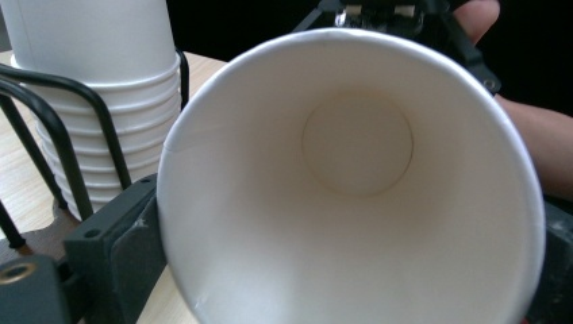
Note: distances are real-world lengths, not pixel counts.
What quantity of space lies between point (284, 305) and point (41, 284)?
0.193ft

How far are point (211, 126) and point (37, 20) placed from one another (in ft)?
0.43

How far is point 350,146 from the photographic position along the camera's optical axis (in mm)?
128

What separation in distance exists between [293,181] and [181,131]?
0.214ft

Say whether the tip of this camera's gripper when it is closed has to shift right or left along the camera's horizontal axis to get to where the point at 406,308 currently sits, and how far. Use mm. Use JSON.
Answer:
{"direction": "right", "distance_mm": 23}

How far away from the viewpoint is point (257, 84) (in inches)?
2.77

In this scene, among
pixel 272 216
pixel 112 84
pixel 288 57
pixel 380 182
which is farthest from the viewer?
pixel 112 84

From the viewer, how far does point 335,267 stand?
0.10 meters

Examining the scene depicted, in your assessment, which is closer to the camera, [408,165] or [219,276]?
[219,276]

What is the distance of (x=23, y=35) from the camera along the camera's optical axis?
0.14m

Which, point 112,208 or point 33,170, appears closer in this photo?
point 112,208

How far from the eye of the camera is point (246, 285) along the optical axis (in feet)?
0.28

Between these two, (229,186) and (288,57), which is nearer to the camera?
(288,57)

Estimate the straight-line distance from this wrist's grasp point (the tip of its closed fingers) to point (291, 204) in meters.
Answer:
0.01

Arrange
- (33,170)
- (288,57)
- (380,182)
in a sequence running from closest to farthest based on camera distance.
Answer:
(288,57) < (380,182) < (33,170)

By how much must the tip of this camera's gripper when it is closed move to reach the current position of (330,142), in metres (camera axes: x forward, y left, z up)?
(0.016, -0.010, 0.016)

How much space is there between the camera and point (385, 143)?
122 millimetres

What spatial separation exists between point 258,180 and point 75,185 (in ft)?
0.35

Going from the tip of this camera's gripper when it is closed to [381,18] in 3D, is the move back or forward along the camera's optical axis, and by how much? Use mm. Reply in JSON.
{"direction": "forward", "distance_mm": 57}

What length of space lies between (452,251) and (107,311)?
83 millimetres

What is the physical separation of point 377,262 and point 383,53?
6.7 centimetres

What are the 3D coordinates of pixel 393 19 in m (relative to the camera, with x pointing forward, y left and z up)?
(0.170, -0.062, 0.083)

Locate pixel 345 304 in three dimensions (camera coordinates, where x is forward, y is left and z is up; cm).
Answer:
(8.7, -1.7, -4.2)

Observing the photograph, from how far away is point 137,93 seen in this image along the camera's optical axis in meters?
0.17

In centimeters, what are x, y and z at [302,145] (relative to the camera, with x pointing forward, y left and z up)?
(13.2, -0.7, 0.8)

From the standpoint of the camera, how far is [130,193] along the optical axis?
7.6 centimetres

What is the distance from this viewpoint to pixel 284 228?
0.11m
